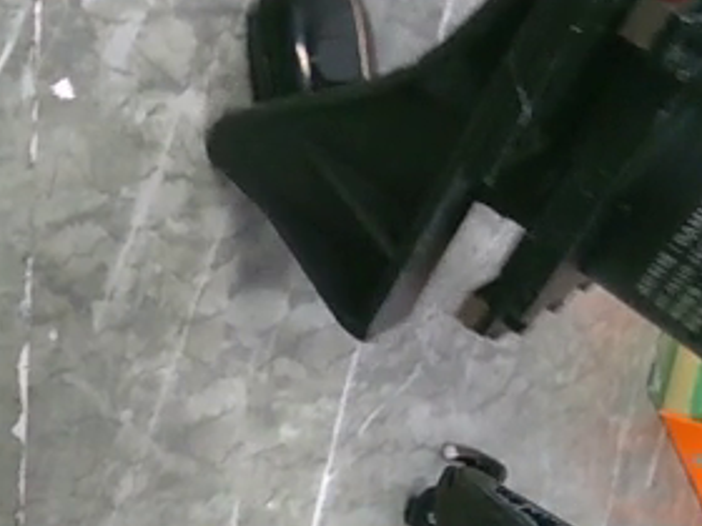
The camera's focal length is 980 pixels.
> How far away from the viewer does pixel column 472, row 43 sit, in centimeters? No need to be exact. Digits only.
21
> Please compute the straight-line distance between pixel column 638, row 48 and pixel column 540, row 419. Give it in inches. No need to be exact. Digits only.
10
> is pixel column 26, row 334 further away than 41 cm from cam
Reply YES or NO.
NO
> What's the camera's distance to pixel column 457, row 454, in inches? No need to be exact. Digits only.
15
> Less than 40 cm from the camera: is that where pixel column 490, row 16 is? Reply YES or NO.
YES
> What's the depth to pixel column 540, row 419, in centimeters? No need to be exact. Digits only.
45
